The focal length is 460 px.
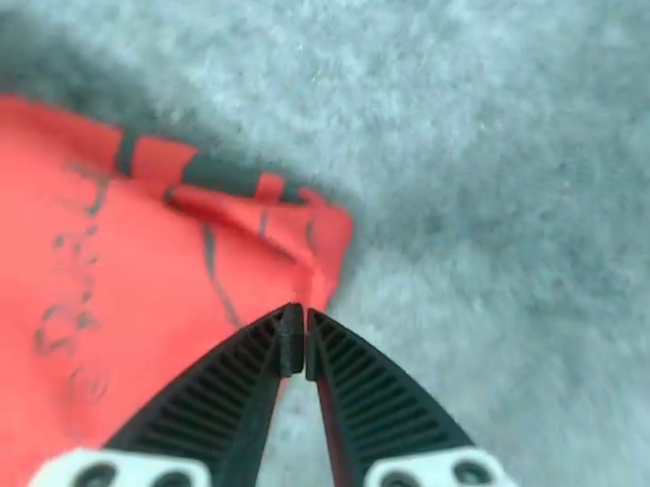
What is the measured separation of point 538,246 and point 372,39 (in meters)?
0.090

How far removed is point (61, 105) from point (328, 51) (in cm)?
8.2

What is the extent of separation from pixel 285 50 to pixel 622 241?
13.0cm

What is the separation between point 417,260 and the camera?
6.38 inches

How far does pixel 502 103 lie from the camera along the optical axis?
0.465 feet

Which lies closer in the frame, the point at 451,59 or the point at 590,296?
the point at 451,59

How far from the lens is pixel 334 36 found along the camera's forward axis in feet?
0.438

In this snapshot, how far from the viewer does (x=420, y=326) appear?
0.173 metres

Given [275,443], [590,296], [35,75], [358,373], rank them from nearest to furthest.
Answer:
[358,373]
[35,75]
[590,296]
[275,443]

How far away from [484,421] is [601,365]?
51 millimetres

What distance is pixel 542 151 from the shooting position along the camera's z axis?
148 millimetres

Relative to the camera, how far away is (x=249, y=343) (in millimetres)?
112

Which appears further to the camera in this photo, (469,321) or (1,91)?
(469,321)

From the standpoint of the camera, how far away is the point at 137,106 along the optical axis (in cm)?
14.0

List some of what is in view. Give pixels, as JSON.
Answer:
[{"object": "red shirt", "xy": [122, 264]}]

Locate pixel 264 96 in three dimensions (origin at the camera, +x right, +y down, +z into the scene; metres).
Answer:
(-0.021, -0.045, 0.140)

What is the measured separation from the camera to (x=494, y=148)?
0.147m

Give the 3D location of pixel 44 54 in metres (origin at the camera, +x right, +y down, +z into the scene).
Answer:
(-0.085, -0.055, 0.134)
